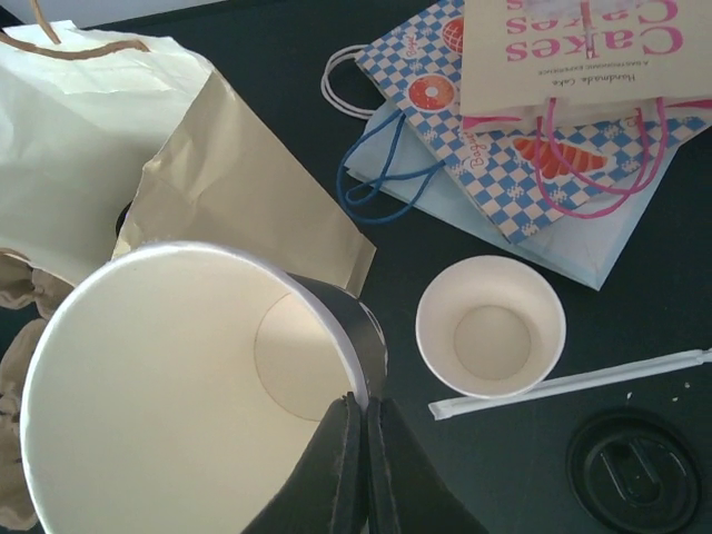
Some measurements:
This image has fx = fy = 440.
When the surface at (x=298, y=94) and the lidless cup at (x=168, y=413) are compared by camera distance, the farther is the surface at (x=298, y=94).
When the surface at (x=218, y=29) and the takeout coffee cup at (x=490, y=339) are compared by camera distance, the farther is the surface at (x=218, y=29).
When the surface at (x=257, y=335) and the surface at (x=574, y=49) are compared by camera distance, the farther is the surface at (x=574, y=49).
